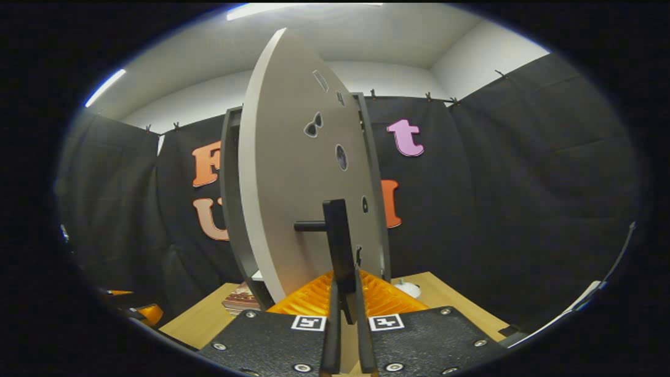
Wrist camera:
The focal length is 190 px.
In the comparison between the surface at (213, 142) and the surface at (405, 90), the closer to the camera is the surface at (213, 142).
From the camera's viewpoint, the closer of the surface at (219, 123) and the surface at (437, 88) is the surface at (219, 123).
The surface at (411, 93) lies at a distance from the surface at (213, 142) of about 132.3 centimeters.
